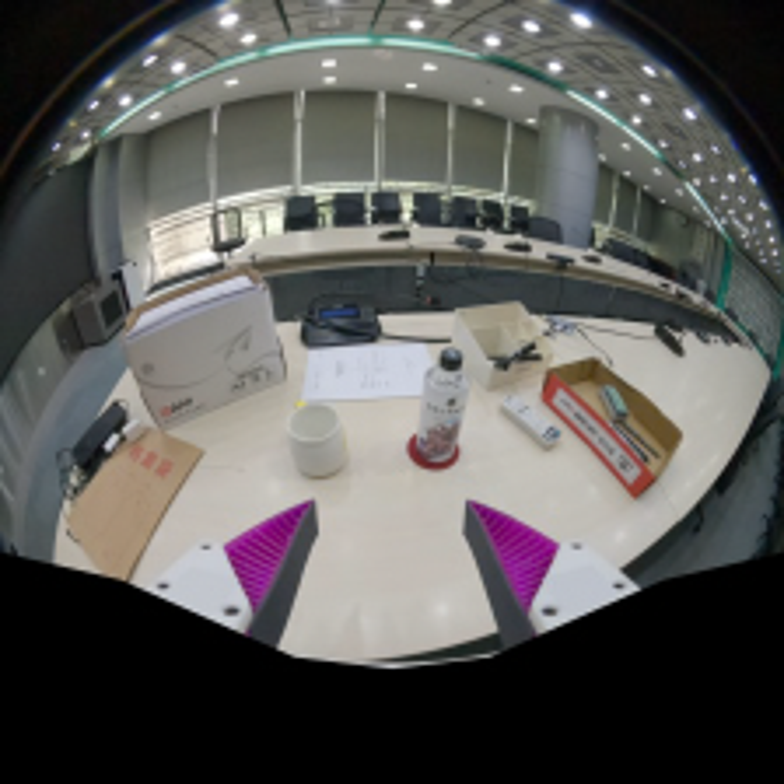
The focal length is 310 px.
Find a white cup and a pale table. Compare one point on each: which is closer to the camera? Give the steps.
White cup: at (320, 442), depth ≈ 41.4 cm
Pale table: at (386, 561), depth ≈ 35.9 cm
Comparison: 35.9 < 41.4
Answer: pale table
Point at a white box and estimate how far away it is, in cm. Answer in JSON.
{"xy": [204, 355], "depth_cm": 48.9}
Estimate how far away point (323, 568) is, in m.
0.345
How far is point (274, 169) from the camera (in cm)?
358.5
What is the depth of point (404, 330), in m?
0.845
